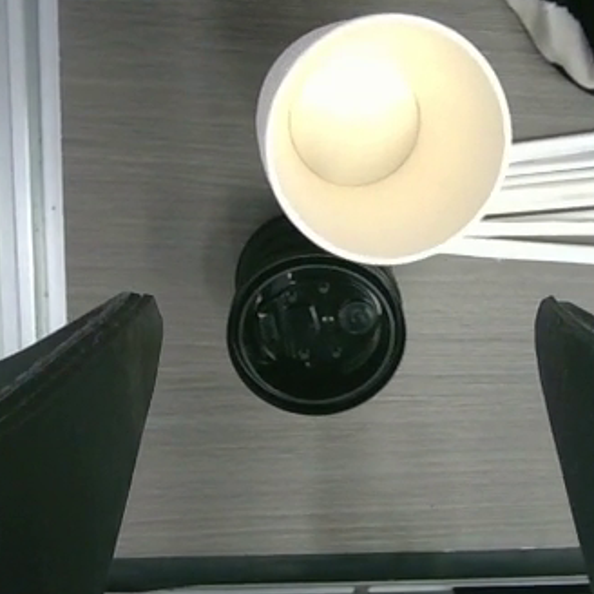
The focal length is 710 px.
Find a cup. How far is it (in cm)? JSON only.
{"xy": [383, 111], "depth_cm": 33.0}
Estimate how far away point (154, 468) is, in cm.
46.8
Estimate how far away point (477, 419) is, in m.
0.484
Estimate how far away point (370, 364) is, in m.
0.372
